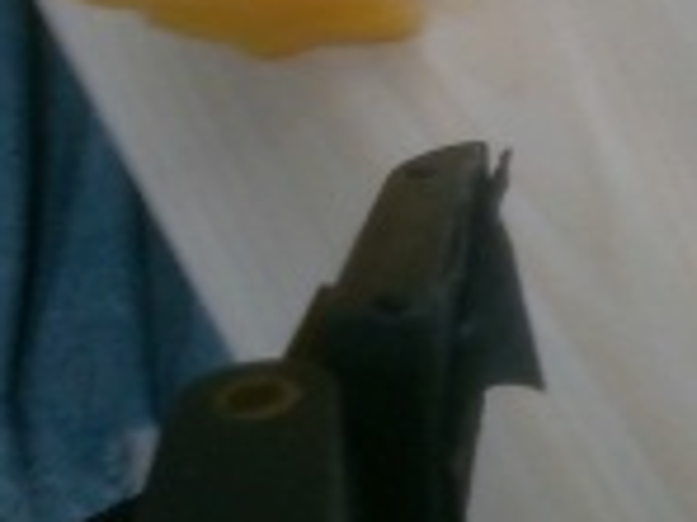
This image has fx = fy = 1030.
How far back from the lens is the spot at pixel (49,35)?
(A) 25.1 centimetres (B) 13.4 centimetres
(A) 25.1 centimetres
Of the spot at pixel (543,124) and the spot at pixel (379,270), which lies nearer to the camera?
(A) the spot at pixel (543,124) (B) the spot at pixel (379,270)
(B) the spot at pixel (379,270)
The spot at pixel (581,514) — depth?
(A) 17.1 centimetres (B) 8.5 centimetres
(A) 17.1 centimetres
